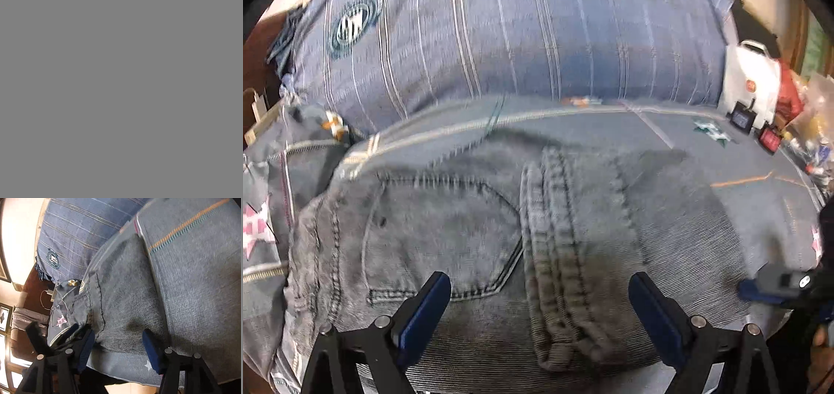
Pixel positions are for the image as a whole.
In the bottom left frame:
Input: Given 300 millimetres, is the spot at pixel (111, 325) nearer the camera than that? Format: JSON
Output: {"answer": true}
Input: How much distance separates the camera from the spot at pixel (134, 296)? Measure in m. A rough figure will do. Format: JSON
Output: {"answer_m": 0.14}
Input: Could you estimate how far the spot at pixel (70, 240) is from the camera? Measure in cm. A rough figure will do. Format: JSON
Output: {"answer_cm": 46}
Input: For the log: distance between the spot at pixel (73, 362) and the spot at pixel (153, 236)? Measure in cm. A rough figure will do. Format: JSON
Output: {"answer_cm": 20}
